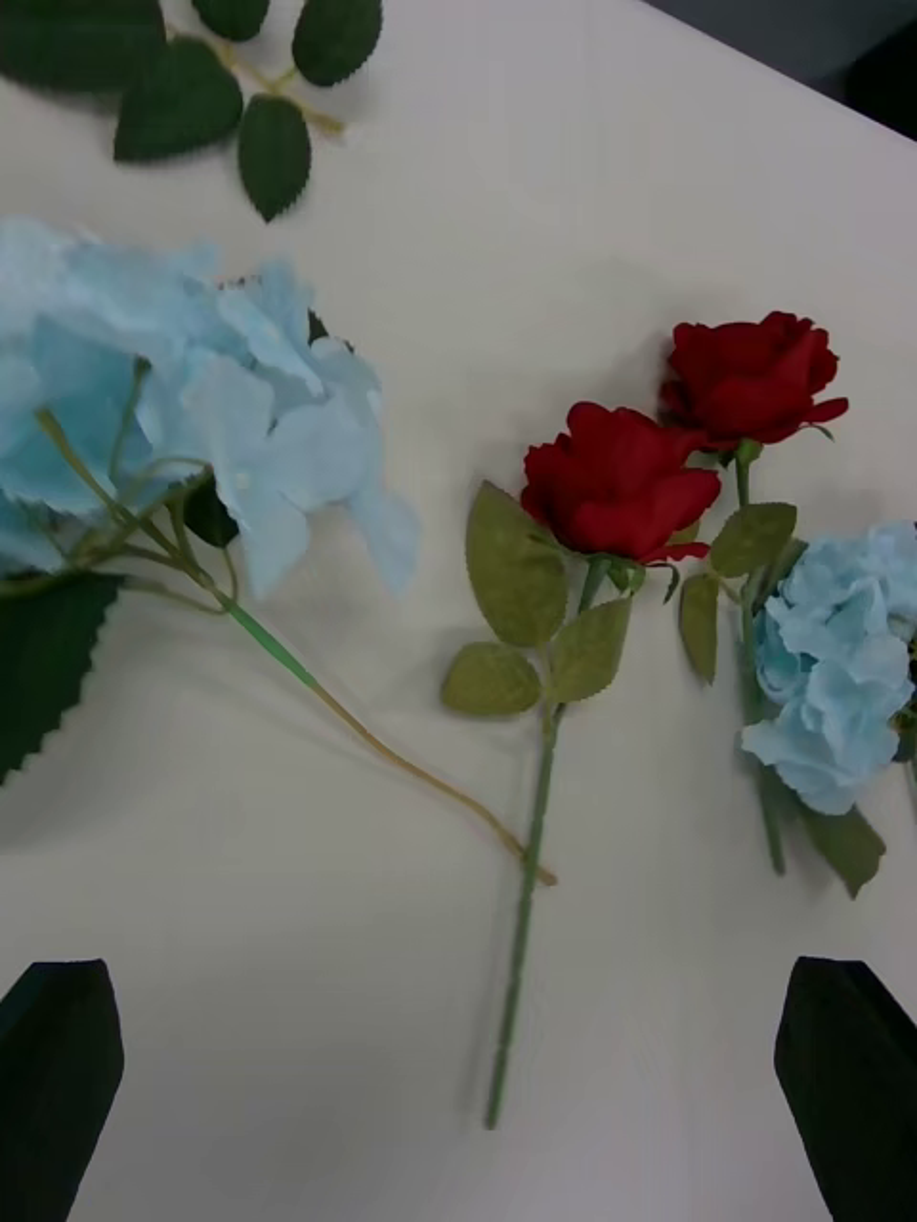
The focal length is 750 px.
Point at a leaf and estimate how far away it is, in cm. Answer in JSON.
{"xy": [186, 96], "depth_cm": 26.4}
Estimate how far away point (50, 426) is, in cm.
18.2
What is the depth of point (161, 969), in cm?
25.5
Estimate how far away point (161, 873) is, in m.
0.256
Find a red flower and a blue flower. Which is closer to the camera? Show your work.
Red flower: at (621, 482), depth ≈ 30.8 cm
Blue flower: at (835, 652), depth ≈ 38.7 cm
Comparison: 30.8 < 38.7
Closer: red flower
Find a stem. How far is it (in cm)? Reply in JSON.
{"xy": [234, 608], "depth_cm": 26.6}
